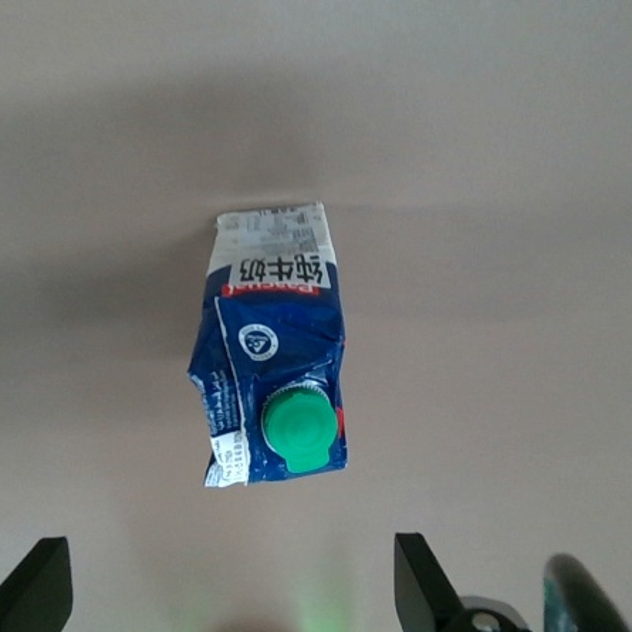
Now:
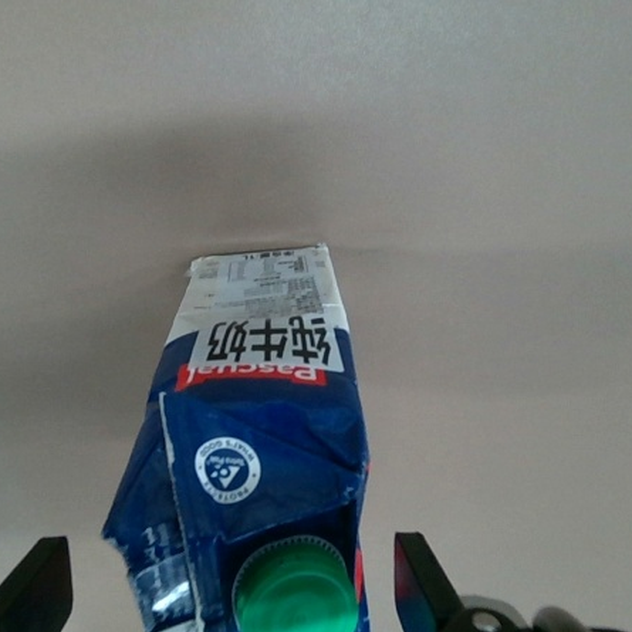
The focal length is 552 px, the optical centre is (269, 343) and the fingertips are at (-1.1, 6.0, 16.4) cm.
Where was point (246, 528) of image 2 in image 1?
[270, 373]
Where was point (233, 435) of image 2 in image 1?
[261, 323]
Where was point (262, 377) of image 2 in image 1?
[277, 290]
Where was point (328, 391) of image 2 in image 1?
[320, 298]
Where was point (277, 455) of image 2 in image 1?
[288, 334]
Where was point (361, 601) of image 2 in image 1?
[340, 434]
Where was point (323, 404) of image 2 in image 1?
[316, 305]
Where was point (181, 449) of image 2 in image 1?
[230, 329]
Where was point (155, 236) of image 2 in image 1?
[188, 195]
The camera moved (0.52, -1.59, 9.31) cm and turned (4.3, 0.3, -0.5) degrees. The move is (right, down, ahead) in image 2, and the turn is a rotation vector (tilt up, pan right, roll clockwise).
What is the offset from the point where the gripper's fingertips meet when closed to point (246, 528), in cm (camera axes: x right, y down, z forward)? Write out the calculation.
Same point in image 1: (270, 373)
Lens distortion: small
Corrected for the turn = (270, 373) rotated by (-4.3, -0.3, 0.5) degrees = (267, 415)
Shift in y = 415 - 528 = -113 px
Pixels from centre = 415 - 343 = 72 px
Depth = (focal length × move down - pixels from centre × move ahead) / shift = (552 × (-1.59) - 72 × 9.31) / (-113) = (-877.68 - 670.32) / (-113) = -1548 / (-113) = 13.7 cm
Right of the camera = (x - centre x) × depth / focal length = (246 - 269) × 13.7 / 552 = -0.6 cm
Down from the camera = (y - centre y) × depth / focal length = (528 - 343) × 13.7 / 552 = 4.6 cm
From the fingertips = (right, down, depth) - fingertips = (-0.6, 4.6, 13.7) - (-1.1, 6.0, 16.4) = (0.5, -1.4, -2.7) cm
Would closing now pinch that exact spot? maybe
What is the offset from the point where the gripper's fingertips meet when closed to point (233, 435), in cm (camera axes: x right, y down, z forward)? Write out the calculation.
Same point in image 1: (261, 323)
Lens distortion: small
Corrected for the turn = (261, 323) rotated by (-4.3, -0.3, 0.5) degrees = (258, 364)
Shift in y = 364 - 435 = -71 px
Pixels from centre = 364 - 343 = 21 px
Depth = (focal length × move down - pixels from centre × move ahead) / shift = (552 × (-1.59) - 21 × 9.31) / (-71) = (-877.68 - 195.51) / (-71) = -1073.19 / (-71) = 15.1 cm
Right of the camera = (x - centre x) × depth / focal length = (233 - 269) × 15.1 / 552 = -1.0 cm
Down from the camera = (y - centre y) × depth / focal length = (435 - 343) × 15.1 / 552 = 2.5 cm
From the fingertips = (right, down, depth) - fingertips = (-1.0, 2.5, 15.1) - (-1.1, 6.0, 16.4) = (0.1, -3.5, -1.3) cm
Would closing now pinch that exact spot? no
